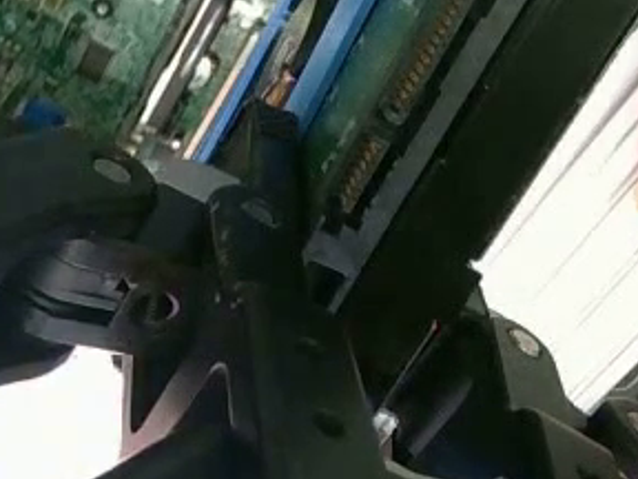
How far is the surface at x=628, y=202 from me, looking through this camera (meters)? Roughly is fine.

0.55 m

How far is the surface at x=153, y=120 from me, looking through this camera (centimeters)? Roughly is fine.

42 cm

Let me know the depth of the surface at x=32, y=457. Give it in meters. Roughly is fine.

0.66 m

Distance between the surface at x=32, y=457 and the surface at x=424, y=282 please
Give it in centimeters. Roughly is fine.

61 cm

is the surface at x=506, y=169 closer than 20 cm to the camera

yes

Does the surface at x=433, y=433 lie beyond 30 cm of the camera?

no

